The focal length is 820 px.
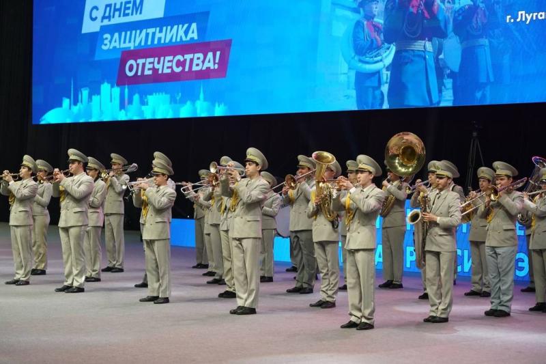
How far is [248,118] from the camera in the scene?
1623 centimetres

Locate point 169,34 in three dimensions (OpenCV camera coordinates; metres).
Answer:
(-1.89, -2.70, 14.96)

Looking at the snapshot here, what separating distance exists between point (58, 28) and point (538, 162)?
11021mm

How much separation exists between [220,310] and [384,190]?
2761 millimetres

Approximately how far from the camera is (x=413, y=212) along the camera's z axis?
7.71m

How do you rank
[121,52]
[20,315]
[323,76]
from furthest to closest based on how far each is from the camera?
[121,52] > [323,76] > [20,315]

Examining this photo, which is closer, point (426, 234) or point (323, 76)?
point (426, 234)

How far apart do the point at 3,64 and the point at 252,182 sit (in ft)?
47.8

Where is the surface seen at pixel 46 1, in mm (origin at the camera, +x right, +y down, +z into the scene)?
(-4684, -3719, 16875)

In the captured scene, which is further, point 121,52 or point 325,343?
point 121,52

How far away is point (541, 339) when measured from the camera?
6.97 metres

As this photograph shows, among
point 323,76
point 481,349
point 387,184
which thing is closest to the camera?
point 481,349

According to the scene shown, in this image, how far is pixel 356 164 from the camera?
976 cm

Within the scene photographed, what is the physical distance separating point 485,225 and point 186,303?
3.80 metres

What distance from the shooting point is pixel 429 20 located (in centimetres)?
1153

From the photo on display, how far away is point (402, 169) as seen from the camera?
8906mm

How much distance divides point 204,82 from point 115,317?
7.26m

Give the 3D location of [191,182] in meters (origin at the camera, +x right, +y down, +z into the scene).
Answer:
(-1.75, 0.00, 17.50)

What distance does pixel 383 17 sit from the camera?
12000mm

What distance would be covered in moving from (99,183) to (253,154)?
148 inches

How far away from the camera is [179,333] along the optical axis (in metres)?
6.97

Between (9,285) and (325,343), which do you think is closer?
(325,343)

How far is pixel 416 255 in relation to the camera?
8.13 meters
